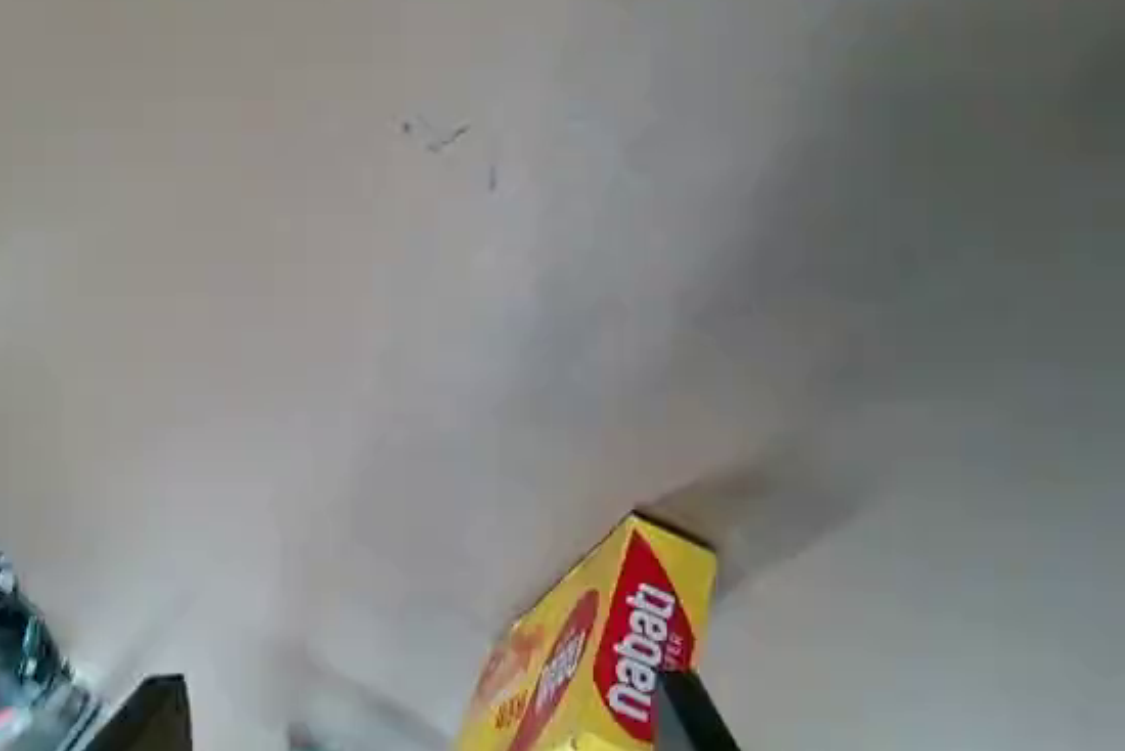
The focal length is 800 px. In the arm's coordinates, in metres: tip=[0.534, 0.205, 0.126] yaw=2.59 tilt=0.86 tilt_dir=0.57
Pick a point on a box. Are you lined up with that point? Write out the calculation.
Box: pixel (555, 743)
Where the gripper would land if lowered straight down: (637, 292)
Gap right in the picture ≈ 0.020 m (as if seen from straight overhead; perspective puts the point's pixel left of the landing spot)
Gap up in the picture ≈ -0.123 m
Picture right, in the arm's axes = (cos(yaw), sin(yaw)) = (cos(2.59), sin(2.59)) = (-0.852, 0.524)
Picture up, in the arm's axes = (-sin(yaw), cos(yaw)) = (-0.524, -0.852)
Move = gap right × picture right + gap up × picture up = 0.020 × (-0.852, 0.524) + (-0.123) × (-0.524, -0.852) = (0.047, 0.115) m
Goal = tip + move = (0.534, 0.205) + (0.047, 0.115) = (0.581, 0.320) m
Length of the move = √(0.047² + 0.115²) = 0.124 m
Lined up (within 0.02 m)? 0.124 ≥ 0.02, so no
